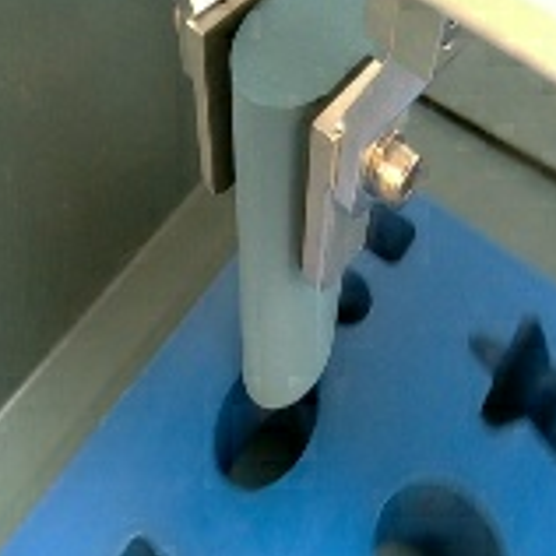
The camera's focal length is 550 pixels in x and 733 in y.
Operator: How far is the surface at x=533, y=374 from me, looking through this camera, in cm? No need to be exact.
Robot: It's roughly 22 cm from the lens.
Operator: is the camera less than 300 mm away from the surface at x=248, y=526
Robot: Yep
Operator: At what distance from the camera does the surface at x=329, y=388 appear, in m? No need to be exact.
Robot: 0.20 m, roughly.
